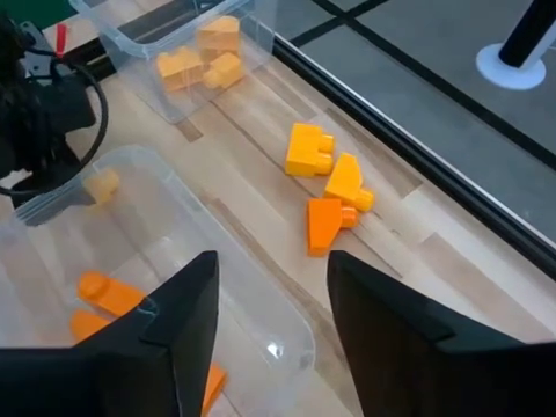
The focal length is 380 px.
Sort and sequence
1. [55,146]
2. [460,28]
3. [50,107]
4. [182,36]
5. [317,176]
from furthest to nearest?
[460,28] → [317,176] → [182,36] → [55,146] → [50,107]

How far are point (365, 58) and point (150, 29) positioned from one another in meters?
1.447

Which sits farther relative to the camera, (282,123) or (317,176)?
(282,123)

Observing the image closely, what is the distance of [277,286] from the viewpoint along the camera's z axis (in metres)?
0.432

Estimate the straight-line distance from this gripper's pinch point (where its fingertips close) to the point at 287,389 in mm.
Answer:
317

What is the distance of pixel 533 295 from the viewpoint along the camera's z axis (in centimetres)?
43.6

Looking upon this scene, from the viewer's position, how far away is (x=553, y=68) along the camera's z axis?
6.052 ft

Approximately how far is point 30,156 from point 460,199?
493mm

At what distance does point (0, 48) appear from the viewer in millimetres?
436

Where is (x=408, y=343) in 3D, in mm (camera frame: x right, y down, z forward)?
(23, 24, 68)

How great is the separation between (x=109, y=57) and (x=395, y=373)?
0.597 m

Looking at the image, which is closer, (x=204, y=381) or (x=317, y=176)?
(x=204, y=381)

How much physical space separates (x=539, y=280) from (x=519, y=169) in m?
1.321

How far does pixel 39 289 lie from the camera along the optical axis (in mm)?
417

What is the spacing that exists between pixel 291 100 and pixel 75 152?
0.323 m

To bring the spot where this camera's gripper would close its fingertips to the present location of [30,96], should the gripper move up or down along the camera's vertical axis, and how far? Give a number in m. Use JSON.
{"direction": "up", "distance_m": 0.129}

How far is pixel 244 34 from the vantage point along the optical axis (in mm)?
516

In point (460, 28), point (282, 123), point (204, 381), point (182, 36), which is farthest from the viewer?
point (460, 28)

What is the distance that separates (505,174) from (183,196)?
5.130ft

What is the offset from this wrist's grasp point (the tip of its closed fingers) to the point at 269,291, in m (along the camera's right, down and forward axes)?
(-0.012, 0.076, 0.320)

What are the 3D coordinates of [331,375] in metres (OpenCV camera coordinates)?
(0.054, 0.170, 0.389)

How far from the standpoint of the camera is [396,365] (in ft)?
0.237

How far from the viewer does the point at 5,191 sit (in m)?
0.317

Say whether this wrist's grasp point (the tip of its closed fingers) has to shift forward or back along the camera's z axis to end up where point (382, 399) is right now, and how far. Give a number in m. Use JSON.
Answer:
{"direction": "back", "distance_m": 0.032}

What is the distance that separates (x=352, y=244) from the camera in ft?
1.506

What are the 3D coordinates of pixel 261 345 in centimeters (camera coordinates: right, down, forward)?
(-1.9, 14.5, 40.0)

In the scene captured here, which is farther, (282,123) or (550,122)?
(550,122)
